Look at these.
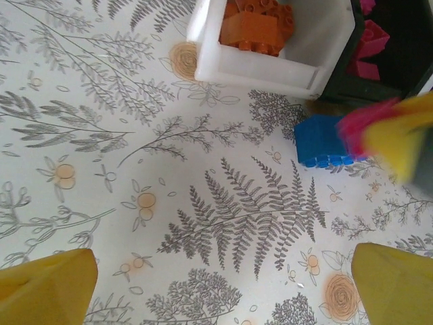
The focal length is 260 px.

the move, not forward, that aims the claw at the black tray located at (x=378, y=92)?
right: 16.0 cm, then up: 2.1 cm
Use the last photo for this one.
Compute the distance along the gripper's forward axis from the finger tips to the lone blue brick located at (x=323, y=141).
approx. 14.9 cm
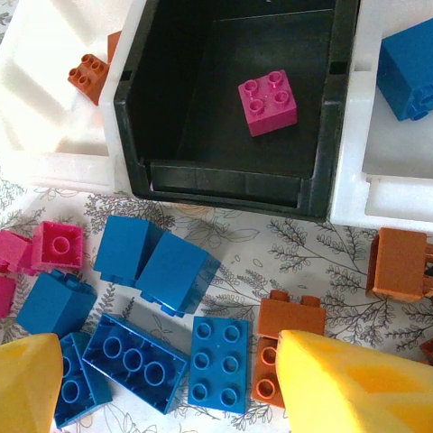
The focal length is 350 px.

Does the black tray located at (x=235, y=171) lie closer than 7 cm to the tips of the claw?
no
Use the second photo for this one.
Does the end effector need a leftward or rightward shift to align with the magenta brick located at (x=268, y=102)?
right
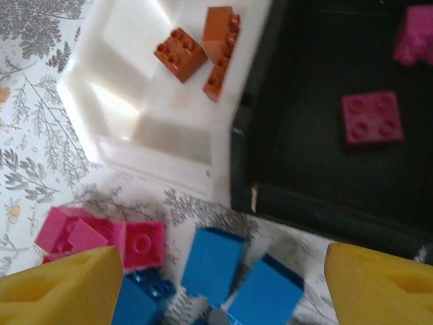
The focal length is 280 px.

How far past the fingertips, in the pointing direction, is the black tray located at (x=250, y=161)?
approx. 7.0 cm
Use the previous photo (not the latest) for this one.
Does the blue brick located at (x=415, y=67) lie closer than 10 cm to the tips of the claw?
no
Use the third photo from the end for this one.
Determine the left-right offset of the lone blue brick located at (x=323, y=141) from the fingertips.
right: 9.0 cm
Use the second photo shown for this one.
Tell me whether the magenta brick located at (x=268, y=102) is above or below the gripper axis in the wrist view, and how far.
up: 4.2 cm
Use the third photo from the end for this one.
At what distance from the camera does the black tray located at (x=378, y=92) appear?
approx. 26.4 cm
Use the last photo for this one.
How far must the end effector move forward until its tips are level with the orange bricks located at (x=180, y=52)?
approx. 17.2 cm
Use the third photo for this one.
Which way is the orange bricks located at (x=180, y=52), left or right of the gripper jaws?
left
